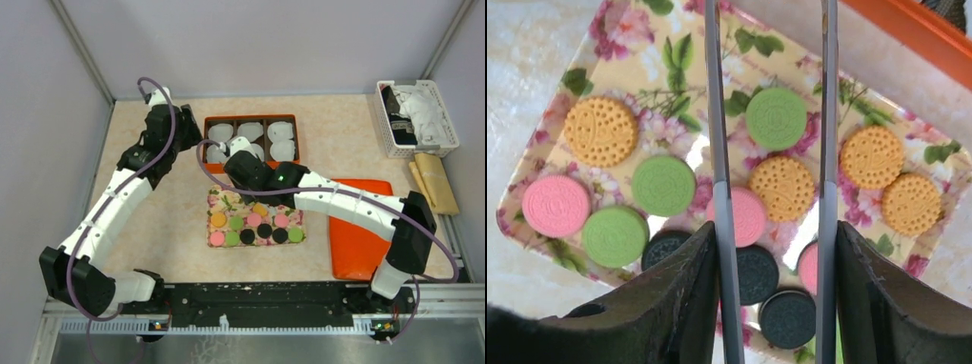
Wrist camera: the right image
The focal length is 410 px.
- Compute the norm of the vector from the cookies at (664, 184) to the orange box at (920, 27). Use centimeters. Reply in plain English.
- The cookies at (664, 184) and the orange box at (920, 27) are 20.6 centimeters apart.
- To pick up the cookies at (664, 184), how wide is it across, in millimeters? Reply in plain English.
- In reality, the cookies at (664, 184) is 45 millimeters wide.
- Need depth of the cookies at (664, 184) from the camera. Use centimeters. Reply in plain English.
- Measured from the camera, the cookies at (664, 184) is 29.0 centimeters away.
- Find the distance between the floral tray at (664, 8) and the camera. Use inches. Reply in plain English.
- Measured from the camera, the floral tray at (664, 8) is 11.3 inches away.
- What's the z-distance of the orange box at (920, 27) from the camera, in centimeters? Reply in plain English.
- The orange box at (920, 27) appears at a camera distance of 27.5 centimeters.
